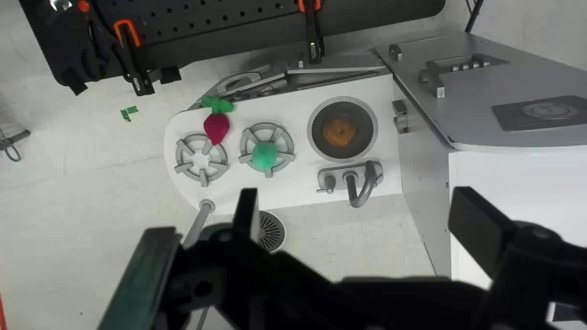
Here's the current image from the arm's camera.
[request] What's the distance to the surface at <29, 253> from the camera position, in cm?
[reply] 170.9
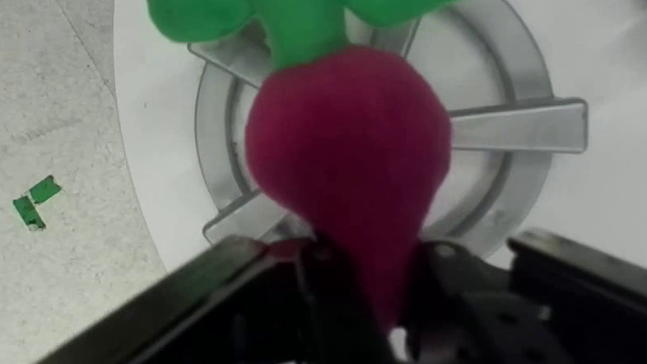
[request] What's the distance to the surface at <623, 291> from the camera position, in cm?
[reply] 12.0
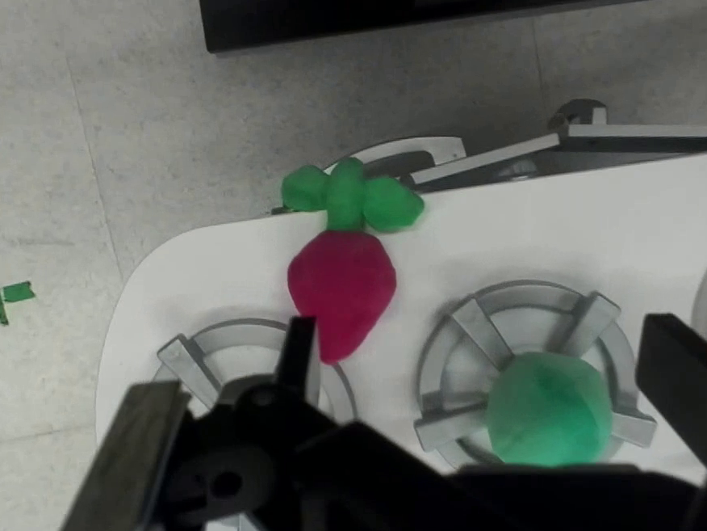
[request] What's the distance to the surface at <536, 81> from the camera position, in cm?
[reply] 74.7
